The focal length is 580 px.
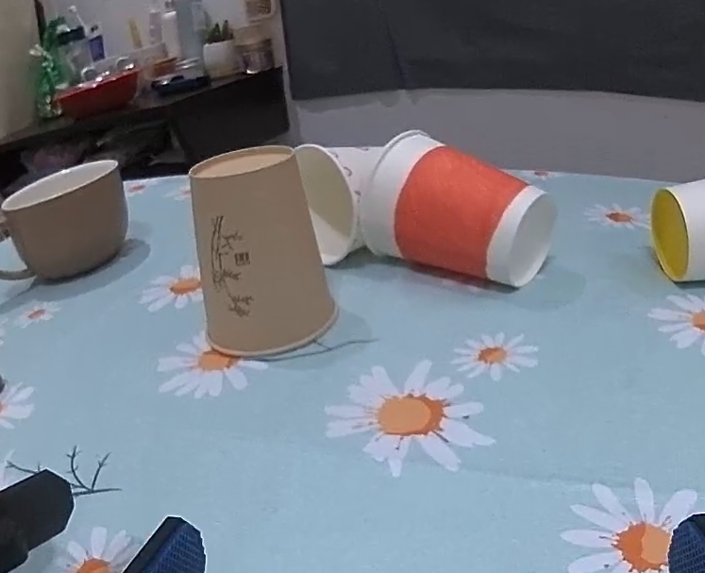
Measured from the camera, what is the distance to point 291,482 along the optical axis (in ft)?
0.638

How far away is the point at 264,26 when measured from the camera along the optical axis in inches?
41.63

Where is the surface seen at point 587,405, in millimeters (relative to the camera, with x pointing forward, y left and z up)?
(209, -91, -45)

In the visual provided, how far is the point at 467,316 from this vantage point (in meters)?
0.280

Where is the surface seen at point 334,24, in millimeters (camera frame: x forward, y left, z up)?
(1015, 45, 493)

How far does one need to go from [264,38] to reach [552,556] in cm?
110.0

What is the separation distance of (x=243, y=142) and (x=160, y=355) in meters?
0.804

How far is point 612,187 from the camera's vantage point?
44.1 centimetres

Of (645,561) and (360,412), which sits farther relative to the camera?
(360,412)

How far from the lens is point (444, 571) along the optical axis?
152mm

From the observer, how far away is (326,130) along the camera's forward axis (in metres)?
1.120

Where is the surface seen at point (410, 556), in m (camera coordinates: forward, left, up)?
(0.159, -0.016, -0.080)

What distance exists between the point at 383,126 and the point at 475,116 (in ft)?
0.575

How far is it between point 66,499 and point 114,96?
102.1 centimetres

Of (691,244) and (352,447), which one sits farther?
(691,244)

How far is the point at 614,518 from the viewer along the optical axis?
0.158 meters

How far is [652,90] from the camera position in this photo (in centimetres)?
83.7

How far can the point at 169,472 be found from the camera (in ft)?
0.678

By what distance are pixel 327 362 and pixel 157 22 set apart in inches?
44.18

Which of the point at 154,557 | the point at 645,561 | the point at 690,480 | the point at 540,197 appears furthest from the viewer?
the point at 540,197

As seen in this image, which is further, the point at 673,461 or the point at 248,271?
the point at 248,271

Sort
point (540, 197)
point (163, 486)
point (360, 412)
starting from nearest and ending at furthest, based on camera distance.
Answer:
point (163, 486)
point (360, 412)
point (540, 197)

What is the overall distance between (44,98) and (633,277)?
1320 mm
